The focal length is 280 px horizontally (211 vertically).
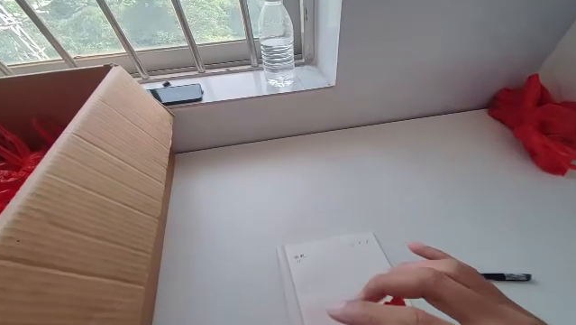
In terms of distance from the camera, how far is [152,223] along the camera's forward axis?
0.350 meters

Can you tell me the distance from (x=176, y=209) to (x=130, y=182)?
1.071ft

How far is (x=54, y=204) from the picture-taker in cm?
24.8

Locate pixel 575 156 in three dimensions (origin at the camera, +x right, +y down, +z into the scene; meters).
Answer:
(0.530, -0.017, 0.530)

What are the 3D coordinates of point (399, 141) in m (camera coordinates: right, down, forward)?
(0.251, -0.065, 0.639)

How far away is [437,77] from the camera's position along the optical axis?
634 mm

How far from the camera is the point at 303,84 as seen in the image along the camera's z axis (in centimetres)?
61.0

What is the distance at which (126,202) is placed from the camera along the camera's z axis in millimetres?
323

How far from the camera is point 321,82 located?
609 millimetres

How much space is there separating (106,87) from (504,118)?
2.626 ft

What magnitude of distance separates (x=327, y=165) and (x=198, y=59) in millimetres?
432

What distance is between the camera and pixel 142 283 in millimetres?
304

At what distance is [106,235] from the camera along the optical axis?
0.926ft

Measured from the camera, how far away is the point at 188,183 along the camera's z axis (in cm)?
63.4

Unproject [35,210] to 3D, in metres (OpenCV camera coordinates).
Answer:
(-0.203, 0.050, 0.232)
